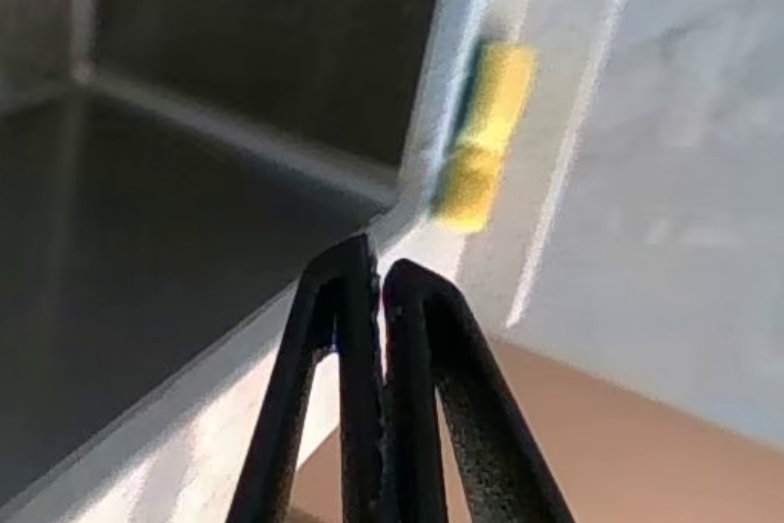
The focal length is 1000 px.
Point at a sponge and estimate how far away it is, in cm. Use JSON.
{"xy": [480, 139], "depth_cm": 52.9}
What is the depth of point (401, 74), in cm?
49.6
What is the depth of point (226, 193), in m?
0.50
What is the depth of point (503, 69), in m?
0.53
